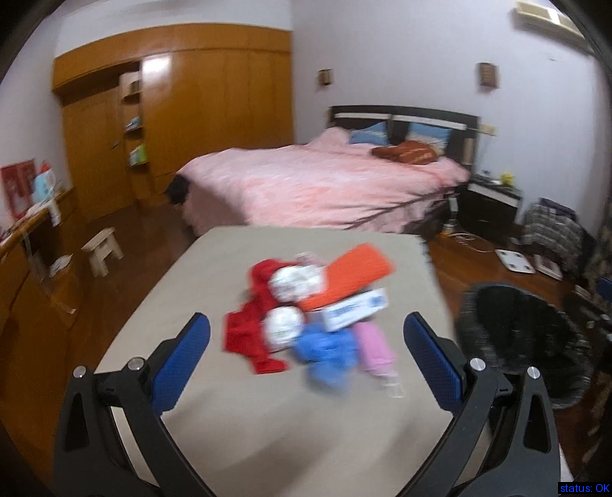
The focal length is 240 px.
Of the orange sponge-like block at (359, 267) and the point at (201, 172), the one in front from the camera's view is the orange sponge-like block at (359, 267).
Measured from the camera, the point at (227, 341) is 11.7 inches away.
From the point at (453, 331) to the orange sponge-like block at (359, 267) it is 7.5 inches.
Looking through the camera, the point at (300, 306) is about 12.8 inches away.
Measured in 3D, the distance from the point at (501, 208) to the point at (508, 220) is 4.4 inches.
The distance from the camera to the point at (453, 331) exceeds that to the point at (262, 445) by 4.8 inches.
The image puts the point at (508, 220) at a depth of 54.1 inches.
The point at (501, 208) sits 55.0 inches from the camera.
